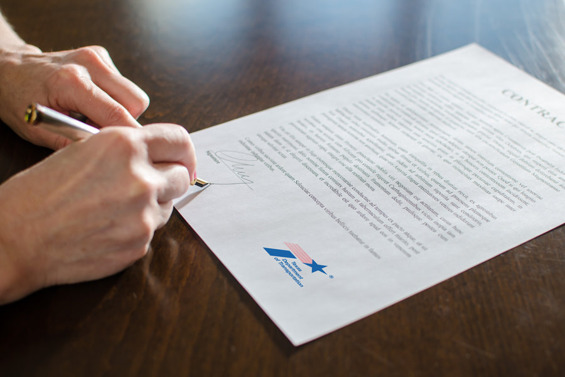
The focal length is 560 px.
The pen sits 380 millimetres from the camera.
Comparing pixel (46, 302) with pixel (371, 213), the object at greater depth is pixel (371, 213).
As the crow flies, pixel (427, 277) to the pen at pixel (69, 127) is 262 millimetres.
